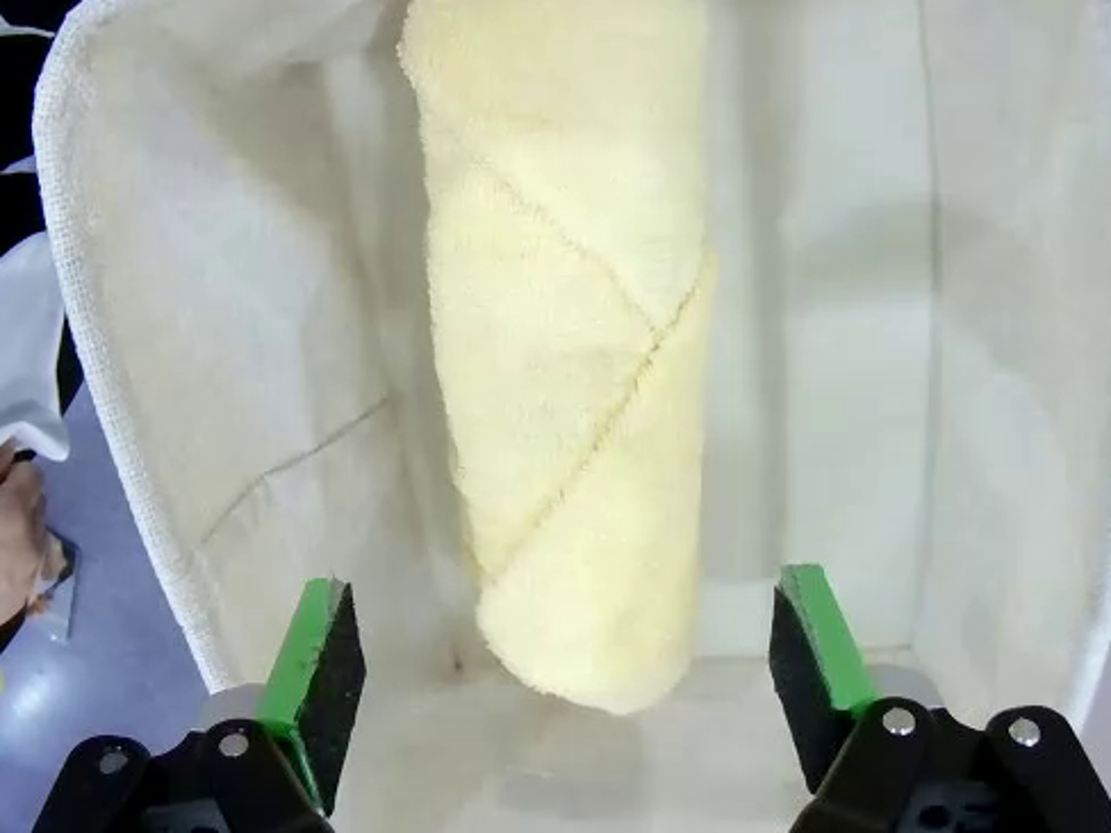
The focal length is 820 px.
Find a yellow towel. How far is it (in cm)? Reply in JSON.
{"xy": [558, 73], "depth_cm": 18.7}
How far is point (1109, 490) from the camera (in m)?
0.14
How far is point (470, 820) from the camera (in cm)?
26.3
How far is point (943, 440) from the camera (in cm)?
27.1
